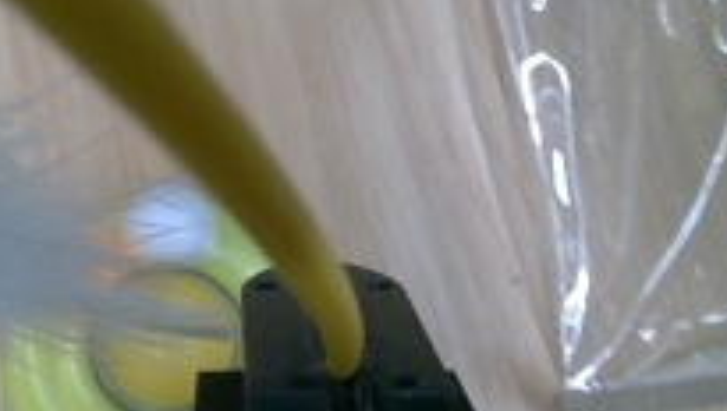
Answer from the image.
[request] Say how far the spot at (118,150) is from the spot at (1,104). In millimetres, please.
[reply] 40
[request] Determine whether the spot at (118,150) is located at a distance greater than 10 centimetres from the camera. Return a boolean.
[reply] true
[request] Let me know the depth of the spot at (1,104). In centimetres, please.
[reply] 24.0
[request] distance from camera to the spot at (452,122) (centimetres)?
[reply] 28.1
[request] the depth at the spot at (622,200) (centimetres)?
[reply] 29.3
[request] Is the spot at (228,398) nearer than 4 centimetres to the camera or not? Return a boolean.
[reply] false
